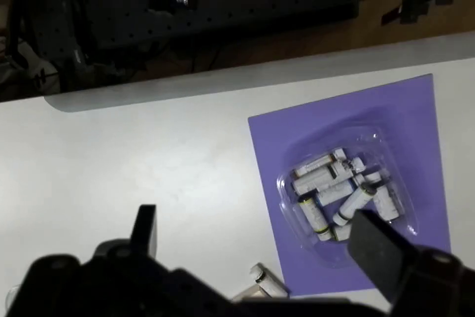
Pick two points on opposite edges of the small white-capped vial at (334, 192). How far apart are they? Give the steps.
Physical size ≈ 7.5 cm
Opposite edges: (317, 201), (364, 179)
Size in pixels = sqrt((364 - 317)^2 + (201 - 179)^2) = 52 px
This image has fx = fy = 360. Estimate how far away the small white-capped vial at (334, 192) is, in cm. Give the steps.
Distance from the camera = focal length * physical size / size in pixels = 360 * 7.5 / 52 = 51.9 cm
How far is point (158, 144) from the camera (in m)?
0.63
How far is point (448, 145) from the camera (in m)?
0.53
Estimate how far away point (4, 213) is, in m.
0.74
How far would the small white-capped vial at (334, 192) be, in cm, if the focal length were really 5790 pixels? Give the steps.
Distance from the camera = focal length * physical size / size in pixels = 5790 * 7.5 / 52 = 835.1 cm
